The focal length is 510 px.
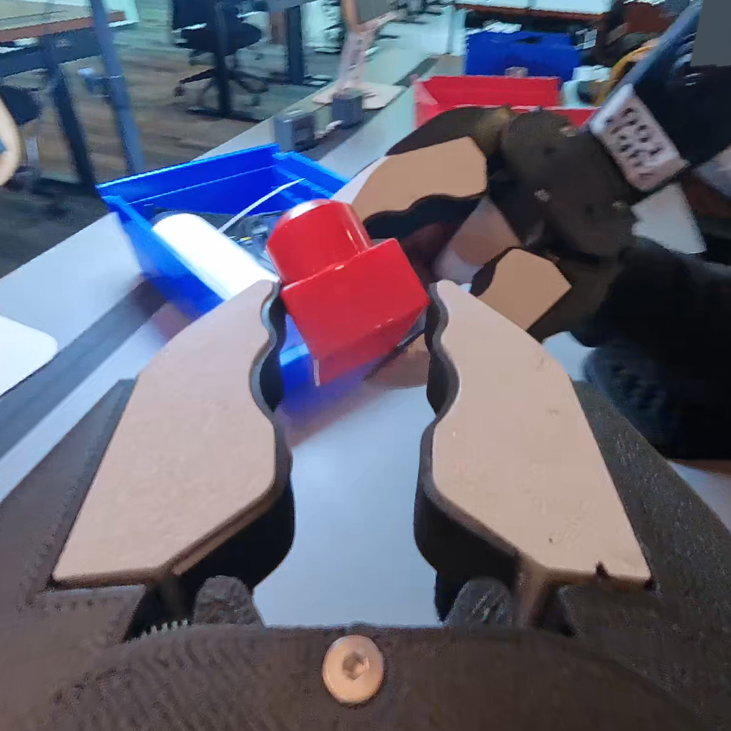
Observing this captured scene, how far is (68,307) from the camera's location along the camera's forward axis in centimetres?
51.2

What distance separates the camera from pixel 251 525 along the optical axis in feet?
0.23

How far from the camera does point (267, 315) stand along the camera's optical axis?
0.11m

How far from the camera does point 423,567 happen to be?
333 millimetres

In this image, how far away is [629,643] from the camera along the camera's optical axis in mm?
59

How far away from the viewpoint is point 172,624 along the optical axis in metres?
0.07

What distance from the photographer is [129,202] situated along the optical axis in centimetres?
52.2

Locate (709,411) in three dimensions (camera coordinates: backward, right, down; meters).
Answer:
(-0.396, 0.261, 0.032)

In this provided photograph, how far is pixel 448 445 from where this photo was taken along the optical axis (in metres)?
0.08

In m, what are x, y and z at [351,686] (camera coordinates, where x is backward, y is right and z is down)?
(-0.056, -0.002, 0.033)

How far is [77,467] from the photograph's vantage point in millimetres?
76

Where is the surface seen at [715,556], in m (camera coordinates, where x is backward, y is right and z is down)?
(-0.068, 0.044, 0.024)
